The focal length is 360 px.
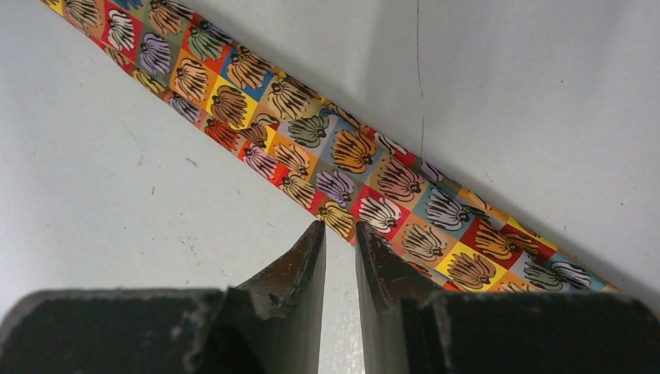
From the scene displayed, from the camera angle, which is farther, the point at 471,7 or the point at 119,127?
the point at 119,127

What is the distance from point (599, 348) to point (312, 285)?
2.53 inches

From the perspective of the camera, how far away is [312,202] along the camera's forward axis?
17.1cm

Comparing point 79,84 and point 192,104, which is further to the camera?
point 79,84

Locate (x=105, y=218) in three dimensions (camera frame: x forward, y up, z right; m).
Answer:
(0.235, -0.020, -0.145)

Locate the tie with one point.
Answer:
(318, 144)

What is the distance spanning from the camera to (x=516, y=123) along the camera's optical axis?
13.2 cm

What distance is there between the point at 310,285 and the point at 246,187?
0.365ft

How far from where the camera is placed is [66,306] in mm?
34

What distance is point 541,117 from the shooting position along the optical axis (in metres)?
0.128

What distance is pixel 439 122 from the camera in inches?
5.58

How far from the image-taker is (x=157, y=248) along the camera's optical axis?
22.8cm

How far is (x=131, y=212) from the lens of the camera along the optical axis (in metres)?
0.224

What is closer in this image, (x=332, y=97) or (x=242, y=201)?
(x=332, y=97)

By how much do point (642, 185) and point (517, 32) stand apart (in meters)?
0.071

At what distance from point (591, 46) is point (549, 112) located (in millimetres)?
24

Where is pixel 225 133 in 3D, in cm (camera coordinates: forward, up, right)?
(17.3, 2.5, -5.0)

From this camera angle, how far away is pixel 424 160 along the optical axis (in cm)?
14.9
